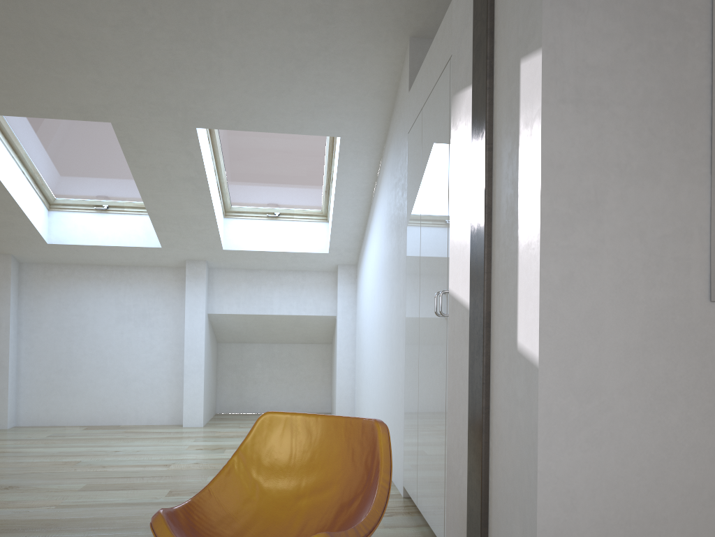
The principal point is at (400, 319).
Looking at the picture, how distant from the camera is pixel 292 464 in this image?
225 centimetres

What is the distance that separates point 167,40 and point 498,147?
9.99 ft

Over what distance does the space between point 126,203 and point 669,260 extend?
581 centimetres

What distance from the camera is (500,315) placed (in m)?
1.55

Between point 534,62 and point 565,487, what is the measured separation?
914mm

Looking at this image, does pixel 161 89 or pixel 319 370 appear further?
pixel 319 370

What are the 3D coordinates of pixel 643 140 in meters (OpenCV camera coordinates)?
(0.53, -0.39, 1.34)

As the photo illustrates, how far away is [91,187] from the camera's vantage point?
19.0ft

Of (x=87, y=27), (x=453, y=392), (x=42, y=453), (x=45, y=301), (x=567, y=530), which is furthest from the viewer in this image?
(x=45, y=301)

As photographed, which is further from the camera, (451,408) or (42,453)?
(42,453)

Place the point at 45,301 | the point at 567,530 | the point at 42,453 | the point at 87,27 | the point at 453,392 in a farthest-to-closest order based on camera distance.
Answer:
the point at 45,301 > the point at 42,453 > the point at 87,27 > the point at 453,392 > the point at 567,530

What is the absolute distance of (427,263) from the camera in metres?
3.19

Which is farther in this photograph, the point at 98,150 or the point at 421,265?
the point at 98,150

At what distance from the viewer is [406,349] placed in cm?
377

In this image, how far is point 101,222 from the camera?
604 cm

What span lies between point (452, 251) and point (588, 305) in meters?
0.79

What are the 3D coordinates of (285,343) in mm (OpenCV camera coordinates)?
(-1390, 287, 7527)

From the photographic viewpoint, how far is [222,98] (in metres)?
4.28

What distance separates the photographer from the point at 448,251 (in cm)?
274

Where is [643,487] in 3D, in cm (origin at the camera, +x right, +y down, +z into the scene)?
(52, 36, 133)

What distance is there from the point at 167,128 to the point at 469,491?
3861mm

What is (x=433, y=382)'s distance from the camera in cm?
301

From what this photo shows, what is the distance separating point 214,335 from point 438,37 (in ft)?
16.3
